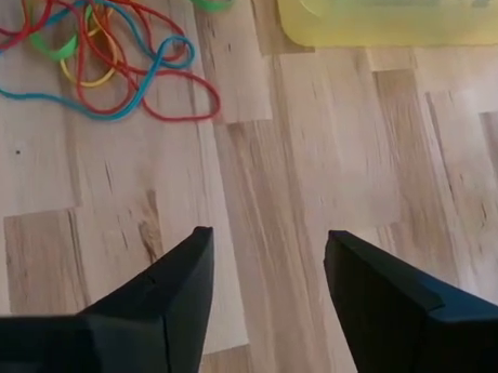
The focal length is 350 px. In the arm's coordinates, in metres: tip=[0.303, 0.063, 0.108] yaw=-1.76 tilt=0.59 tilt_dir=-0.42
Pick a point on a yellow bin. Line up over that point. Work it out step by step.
Yellow bin: pixel (328, 20)
Going straight down, the gripper lands at: (228, 247)
Gap right in the picture ≈ 0.060 m
Gap up in the picture ≈ 0.145 m
Picture right, in the arm's axes = (cos(yaw), sin(yaw)) = (cos(-1.76), sin(-1.76)) = (-0.188, -0.982)
Picture up, in the arm's axes = (-sin(yaw), cos(yaw)) = (0.982, -0.188)
Move = gap right · picture right + gap up · picture up = 0.060 · (-0.188, -0.982) + 0.145 · (0.982, -0.188) = (0.131, -0.086) m
Goal = tip + move = (0.303, 0.063) + (0.131, -0.086) = (0.434, -0.023) m
Length of the move = √(0.131² + (-0.086)²) = 0.157 m
Lined up before the move (within 0.02 m)? 0.157 ≥ 0.02, so no
